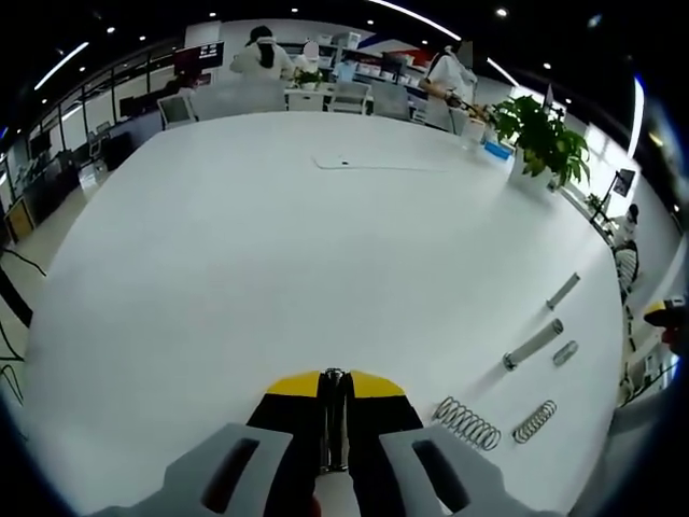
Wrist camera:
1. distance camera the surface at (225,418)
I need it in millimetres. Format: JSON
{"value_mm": 95}
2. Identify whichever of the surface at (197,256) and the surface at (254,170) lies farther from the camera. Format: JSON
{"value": "surface at (254,170)"}
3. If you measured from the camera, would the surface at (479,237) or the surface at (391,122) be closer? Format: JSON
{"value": "surface at (479,237)"}
